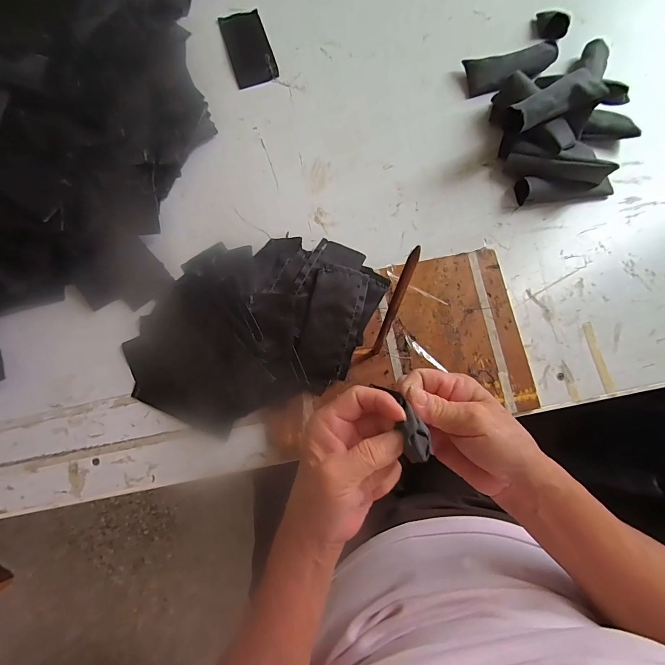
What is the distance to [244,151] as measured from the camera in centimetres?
43.4

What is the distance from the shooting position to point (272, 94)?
1.488 ft

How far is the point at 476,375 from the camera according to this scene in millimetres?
366

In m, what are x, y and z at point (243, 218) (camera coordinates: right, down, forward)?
(-0.106, -0.136, 0.419)

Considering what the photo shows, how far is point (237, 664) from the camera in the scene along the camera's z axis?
24.0cm

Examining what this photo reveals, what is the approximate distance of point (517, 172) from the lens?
0.410m

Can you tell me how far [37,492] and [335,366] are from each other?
33.2 cm

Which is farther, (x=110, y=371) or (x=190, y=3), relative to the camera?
(x=190, y=3)

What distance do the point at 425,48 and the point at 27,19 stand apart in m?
0.461

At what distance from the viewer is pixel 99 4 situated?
40.9cm

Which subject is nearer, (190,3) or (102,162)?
(102,162)

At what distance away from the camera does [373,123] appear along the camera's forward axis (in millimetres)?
446

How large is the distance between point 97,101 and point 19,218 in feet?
0.528

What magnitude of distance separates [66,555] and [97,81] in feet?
4.266

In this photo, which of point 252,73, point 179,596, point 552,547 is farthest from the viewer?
point 179,596

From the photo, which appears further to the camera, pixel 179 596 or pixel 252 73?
pixel 179 596

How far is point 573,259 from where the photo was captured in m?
0.400

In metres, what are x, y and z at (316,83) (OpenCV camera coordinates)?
(-0.021, -0.322, 0.456)

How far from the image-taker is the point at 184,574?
1059mm

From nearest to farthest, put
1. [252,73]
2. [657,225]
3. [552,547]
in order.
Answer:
[552,547], [657,225], [252,73]

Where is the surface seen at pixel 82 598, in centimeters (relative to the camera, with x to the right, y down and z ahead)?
(-74.2, 79.1, 104.8)

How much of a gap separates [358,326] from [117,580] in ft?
3.968

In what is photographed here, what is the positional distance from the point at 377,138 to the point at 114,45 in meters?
0.324
